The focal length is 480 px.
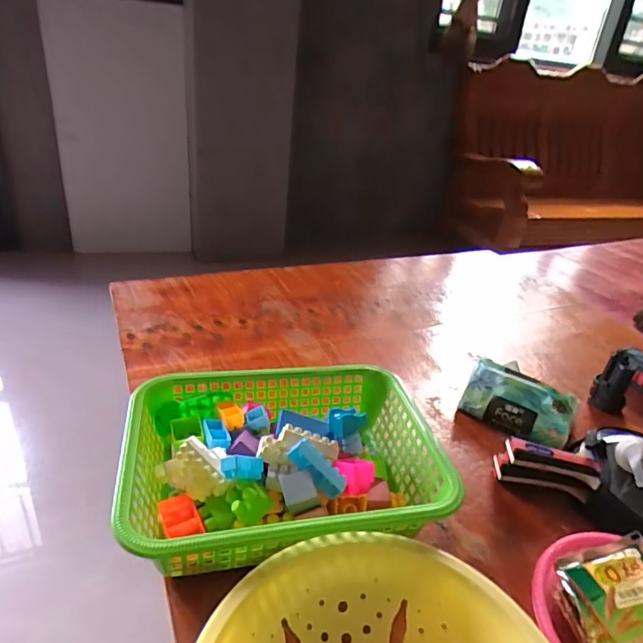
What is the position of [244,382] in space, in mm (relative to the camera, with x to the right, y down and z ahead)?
(-89, 70, 561)

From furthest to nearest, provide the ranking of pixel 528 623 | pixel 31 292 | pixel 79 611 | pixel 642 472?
pixel 31 292
pixel 79 611
pixel 642 472
pixel 528 623

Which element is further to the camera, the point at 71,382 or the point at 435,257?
the point at 71,382

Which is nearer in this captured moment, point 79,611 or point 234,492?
point 234,492

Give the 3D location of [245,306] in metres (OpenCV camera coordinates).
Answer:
(-0.138, -0.027, 0.881)

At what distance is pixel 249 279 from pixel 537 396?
1.803 feet

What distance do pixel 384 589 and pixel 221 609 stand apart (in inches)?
5.46

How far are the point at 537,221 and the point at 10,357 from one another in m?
2.292

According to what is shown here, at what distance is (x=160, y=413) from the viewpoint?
51.7cm

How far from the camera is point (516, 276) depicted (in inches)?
53.00

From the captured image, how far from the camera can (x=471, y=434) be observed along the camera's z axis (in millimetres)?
636

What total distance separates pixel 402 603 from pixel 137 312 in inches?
23.75

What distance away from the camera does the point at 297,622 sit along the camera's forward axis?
38.2 centimetres

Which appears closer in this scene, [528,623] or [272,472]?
[528,623]

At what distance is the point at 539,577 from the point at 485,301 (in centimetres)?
103.2

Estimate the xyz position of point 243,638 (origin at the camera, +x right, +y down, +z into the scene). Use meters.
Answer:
(-0.055, 0.227, 0.346)

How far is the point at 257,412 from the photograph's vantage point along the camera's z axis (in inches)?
20.38

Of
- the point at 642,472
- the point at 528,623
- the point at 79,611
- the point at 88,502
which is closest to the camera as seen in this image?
the point at 528,623

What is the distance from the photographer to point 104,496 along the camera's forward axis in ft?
3.460

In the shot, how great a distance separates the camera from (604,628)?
36.5 centimetres

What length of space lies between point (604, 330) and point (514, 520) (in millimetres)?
591

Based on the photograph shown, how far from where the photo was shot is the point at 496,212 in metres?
2.651

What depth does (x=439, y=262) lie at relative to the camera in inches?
47.41
